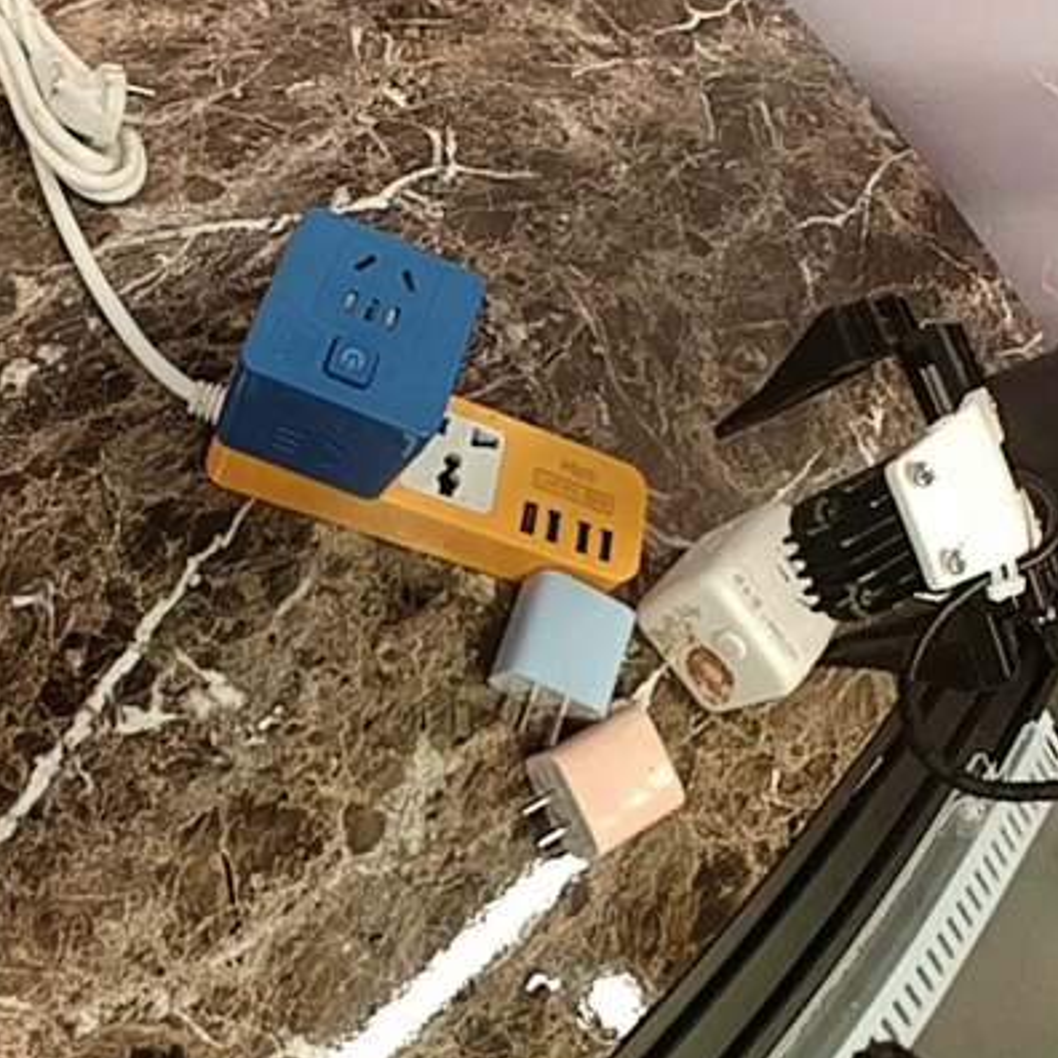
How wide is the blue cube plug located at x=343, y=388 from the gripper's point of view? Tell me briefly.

Best guess: 2.2 in.

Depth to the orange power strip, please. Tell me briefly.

Looks like 12.6 in.

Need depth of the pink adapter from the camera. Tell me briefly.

Somewhere near 12.3 in.

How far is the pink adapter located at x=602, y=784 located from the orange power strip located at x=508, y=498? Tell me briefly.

approx 4.1 in

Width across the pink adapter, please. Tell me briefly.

It's about 1.9 in across.

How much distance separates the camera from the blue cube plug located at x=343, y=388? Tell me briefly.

It's roughly 9.4 in from the lens.

